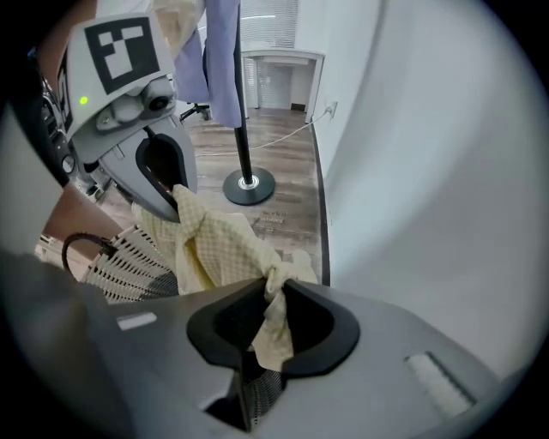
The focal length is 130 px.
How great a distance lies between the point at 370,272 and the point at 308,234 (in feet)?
1.175

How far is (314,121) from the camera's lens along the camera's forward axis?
1.052 meters

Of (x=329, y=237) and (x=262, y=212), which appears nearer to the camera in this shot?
(x=329, y=237)

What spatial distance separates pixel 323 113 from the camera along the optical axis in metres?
0.698

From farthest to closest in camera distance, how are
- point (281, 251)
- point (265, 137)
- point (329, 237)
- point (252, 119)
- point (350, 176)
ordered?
point (252, 119) > point (265, 137) > point (281, 251) > point (329, 237) > point (350, 176)

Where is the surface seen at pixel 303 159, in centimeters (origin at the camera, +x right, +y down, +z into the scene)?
(18.8, -38.8, 85.7)

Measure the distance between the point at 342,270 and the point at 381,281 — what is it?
0.149m

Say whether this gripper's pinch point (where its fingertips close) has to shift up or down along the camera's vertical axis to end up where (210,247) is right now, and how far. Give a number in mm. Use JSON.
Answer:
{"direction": "up", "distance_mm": 20}

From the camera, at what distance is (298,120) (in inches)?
49.78

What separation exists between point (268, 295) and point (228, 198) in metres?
0.615

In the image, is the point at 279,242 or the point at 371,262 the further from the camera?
the point at 279,242

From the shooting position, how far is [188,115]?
138.5 centimetres

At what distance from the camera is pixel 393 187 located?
0.618ft

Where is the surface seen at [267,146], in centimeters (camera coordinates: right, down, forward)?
(-7.2, -52.8, 93.2)

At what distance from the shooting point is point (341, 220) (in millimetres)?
390

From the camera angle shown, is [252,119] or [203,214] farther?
[252,119]

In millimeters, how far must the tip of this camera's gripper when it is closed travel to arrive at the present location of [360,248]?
263

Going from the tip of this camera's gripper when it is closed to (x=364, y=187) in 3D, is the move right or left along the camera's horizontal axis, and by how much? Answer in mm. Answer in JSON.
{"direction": "right", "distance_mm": 228}

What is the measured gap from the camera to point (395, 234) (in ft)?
0.571

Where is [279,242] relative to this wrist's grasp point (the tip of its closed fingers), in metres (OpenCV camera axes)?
(0.019, 0.069, 0.446)

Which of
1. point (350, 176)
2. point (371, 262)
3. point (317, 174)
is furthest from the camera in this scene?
point (317, 174)

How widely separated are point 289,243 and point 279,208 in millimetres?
181

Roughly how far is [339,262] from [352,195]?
206 millimetres

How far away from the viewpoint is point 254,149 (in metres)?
0.906

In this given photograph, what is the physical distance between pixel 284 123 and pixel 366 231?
1.388m

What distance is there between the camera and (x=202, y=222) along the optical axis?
121 millimetres

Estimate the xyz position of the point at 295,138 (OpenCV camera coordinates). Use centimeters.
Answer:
(16.3, -65.2, 101.3)
